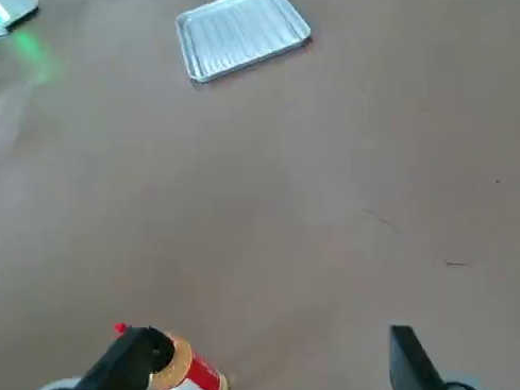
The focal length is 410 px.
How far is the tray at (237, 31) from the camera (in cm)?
68.4
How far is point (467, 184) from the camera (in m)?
0.389
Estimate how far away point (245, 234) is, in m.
0.410
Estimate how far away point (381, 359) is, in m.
0.302
